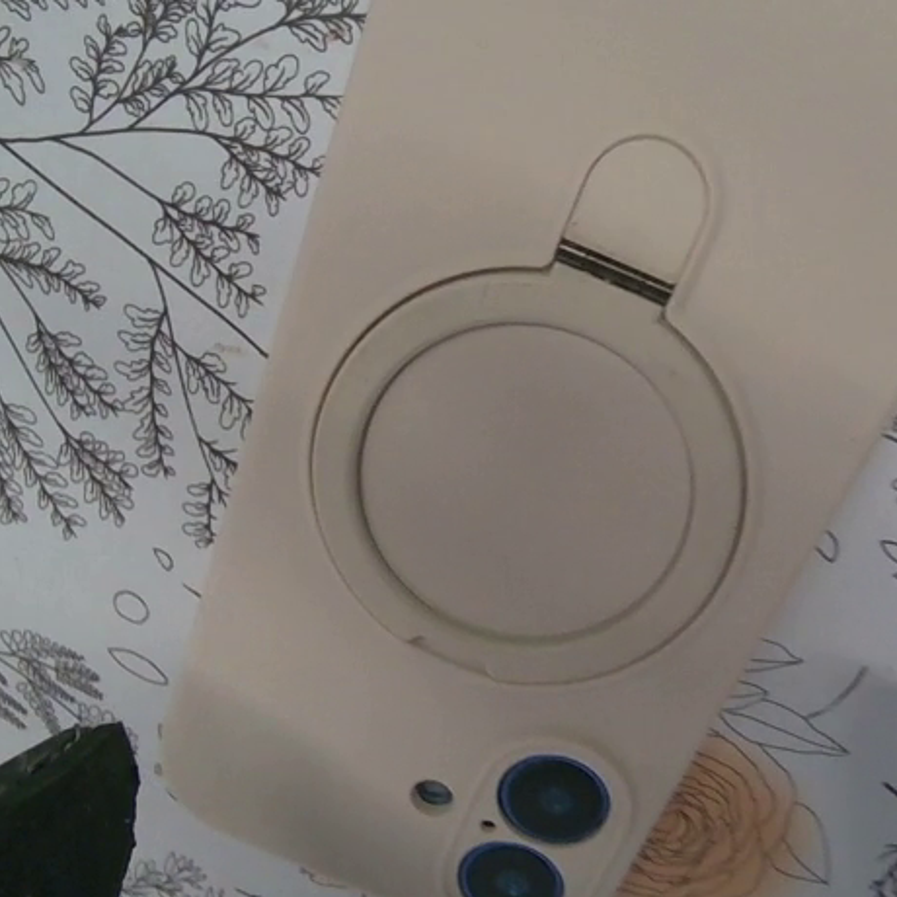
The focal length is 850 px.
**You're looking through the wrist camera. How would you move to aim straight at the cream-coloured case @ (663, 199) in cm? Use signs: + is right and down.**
+1.5, -5.8

